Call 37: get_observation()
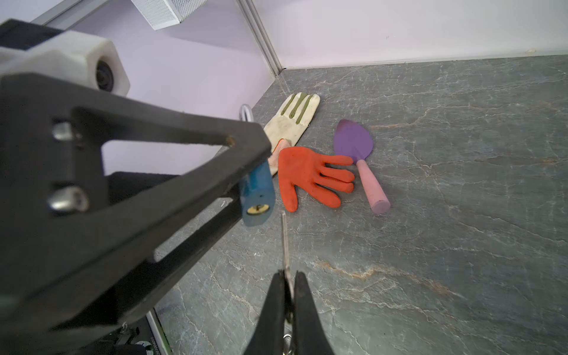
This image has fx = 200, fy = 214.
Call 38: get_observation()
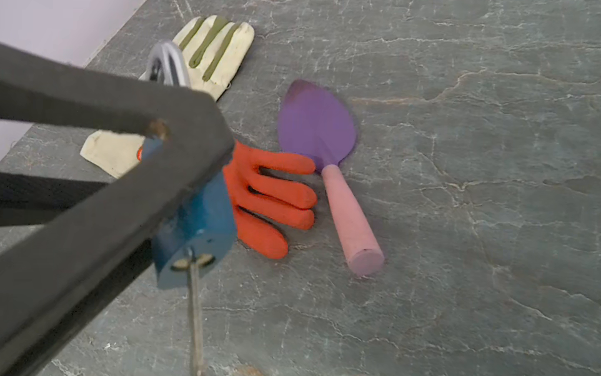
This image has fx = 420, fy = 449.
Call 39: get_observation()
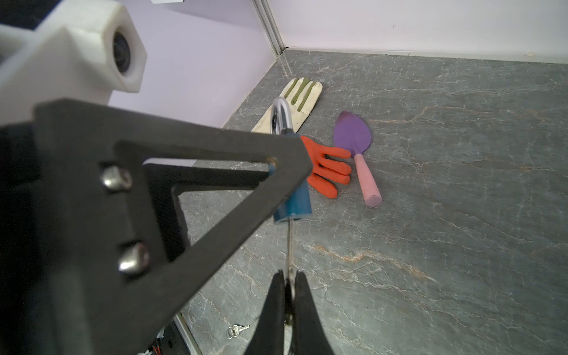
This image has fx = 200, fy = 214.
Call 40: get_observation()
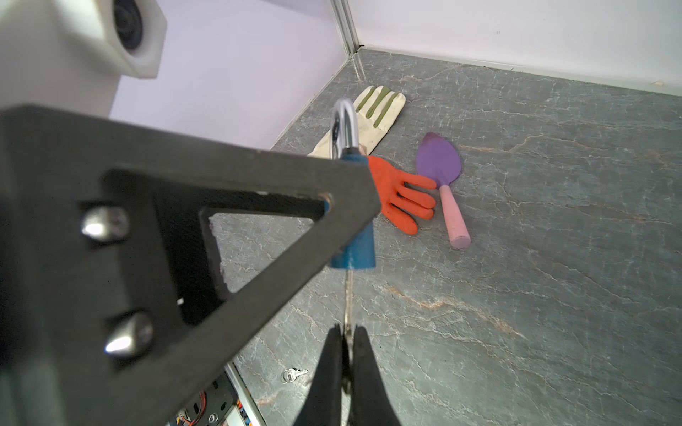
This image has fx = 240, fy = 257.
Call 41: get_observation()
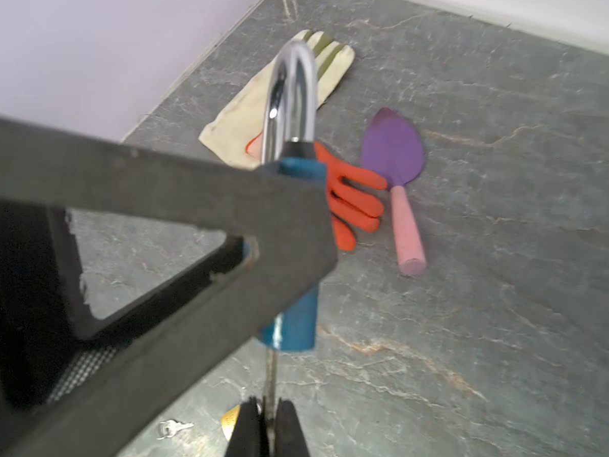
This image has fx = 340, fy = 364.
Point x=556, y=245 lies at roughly 14.8 inches from the camera.
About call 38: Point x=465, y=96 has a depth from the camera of 17.1 inches.
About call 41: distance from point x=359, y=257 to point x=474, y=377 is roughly 5.9 inches
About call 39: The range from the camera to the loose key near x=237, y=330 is 13.0 inches.
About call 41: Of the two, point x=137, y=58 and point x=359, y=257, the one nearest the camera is point x=359, y=257.
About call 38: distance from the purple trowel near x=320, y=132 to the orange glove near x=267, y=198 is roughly 3.4 inches
